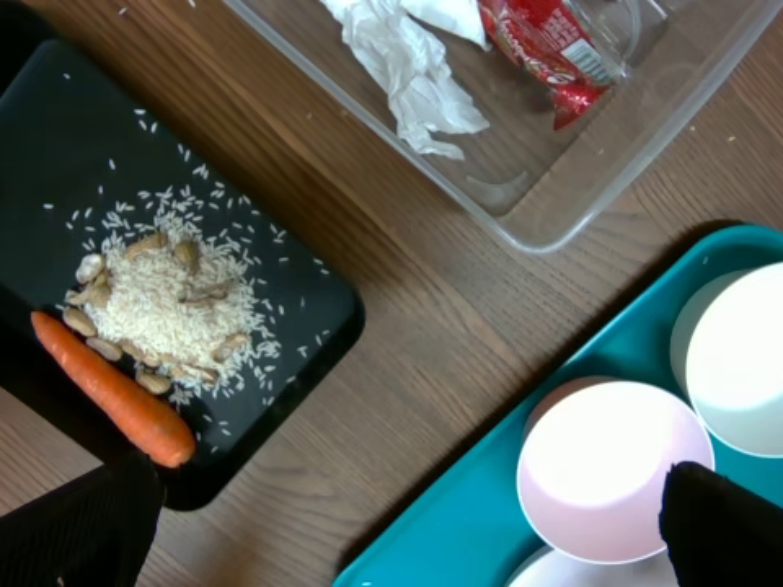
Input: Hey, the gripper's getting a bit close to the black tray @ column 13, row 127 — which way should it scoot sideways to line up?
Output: left
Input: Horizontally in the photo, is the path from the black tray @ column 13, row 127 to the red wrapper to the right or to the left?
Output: right
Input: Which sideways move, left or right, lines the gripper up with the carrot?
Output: left
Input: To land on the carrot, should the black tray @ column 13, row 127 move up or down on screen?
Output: down
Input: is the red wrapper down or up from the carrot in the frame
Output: up
